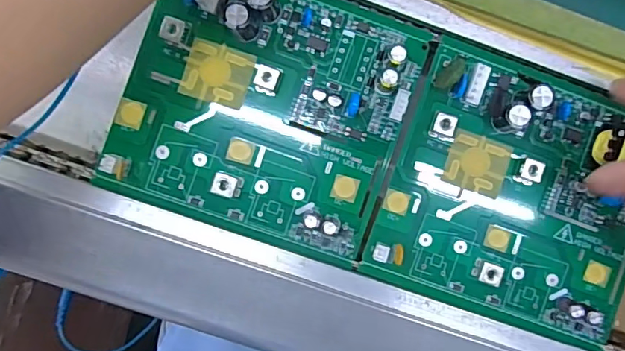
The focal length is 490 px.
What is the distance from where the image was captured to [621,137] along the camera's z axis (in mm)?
213

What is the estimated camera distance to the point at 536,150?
0.235 m

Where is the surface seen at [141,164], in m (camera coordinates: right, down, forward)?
(-0.081, -0.006, 0.247)

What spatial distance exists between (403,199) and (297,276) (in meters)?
0.063

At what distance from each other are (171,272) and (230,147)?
0.062m

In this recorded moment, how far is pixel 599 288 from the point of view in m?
0.236

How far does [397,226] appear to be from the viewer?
240mm

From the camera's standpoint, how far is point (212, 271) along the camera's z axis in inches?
9.19

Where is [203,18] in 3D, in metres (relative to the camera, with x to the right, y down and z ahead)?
(-0.052, -0.076, 0.243)

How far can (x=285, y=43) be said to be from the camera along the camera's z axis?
0.240 meters

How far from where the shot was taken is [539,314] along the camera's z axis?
0.781ft

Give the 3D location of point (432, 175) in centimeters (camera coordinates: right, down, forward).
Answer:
(5.9, 0.0, 23.9)

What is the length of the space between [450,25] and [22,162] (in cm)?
21.4

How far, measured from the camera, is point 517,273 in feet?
0.780

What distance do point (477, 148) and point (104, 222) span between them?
0.581ft

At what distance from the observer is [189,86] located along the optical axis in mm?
244

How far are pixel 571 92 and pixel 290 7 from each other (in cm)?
14.6

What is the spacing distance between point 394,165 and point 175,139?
0.106m
